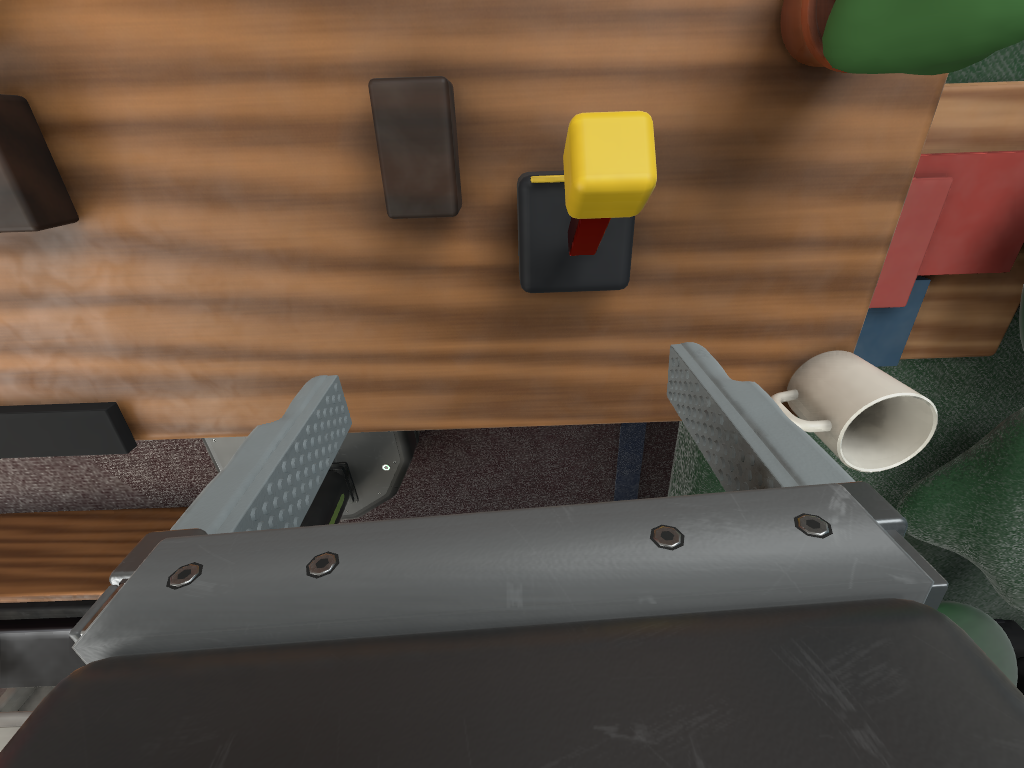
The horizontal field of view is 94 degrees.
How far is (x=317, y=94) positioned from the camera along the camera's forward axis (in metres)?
0.397

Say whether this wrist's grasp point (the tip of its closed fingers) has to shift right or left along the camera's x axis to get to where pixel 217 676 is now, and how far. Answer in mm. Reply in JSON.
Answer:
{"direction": "left", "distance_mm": 32}

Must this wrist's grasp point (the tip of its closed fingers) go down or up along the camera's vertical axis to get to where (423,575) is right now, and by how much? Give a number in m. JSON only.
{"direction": "down", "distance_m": 0.026}

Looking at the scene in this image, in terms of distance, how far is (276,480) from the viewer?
116 millimetres

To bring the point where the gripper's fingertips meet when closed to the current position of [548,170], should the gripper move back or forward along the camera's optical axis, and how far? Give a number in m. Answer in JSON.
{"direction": "forward", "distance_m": 0.264}

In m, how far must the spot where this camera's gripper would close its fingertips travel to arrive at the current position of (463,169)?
0.327

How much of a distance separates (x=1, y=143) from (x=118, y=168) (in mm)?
70

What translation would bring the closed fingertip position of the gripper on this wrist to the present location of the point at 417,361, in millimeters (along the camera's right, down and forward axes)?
(-100, -25, 351)

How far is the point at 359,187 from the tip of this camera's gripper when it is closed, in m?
0.349

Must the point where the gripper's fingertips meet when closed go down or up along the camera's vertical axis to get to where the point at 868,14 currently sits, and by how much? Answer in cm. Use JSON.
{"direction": "up", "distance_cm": 21.8}

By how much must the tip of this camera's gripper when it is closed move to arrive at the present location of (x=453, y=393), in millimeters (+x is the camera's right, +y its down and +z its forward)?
(-63, 10, 371)

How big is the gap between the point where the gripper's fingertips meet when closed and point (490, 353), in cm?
35.0

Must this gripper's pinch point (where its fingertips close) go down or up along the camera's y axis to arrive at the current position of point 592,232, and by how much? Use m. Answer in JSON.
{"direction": "up", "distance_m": 0.109}

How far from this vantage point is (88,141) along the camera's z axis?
41.0cm

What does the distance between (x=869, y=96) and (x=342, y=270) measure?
0.491 metres

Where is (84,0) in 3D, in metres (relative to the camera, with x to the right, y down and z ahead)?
(-0.327, -0.293, 0.365)

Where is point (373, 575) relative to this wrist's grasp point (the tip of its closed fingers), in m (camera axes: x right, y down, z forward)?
(-0.017, 0.027, -0.096)

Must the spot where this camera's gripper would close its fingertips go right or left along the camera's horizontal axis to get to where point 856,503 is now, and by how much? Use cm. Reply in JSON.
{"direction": "right", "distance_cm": 5.4}

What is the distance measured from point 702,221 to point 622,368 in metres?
0.165

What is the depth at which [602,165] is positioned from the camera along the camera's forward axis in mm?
259
